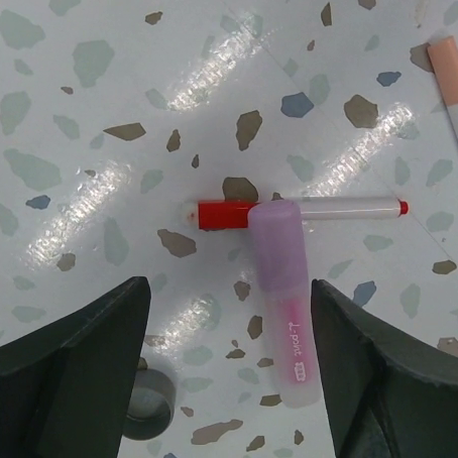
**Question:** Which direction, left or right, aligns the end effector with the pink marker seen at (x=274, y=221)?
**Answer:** right

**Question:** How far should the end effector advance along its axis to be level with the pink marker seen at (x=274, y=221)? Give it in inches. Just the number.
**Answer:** 1.3

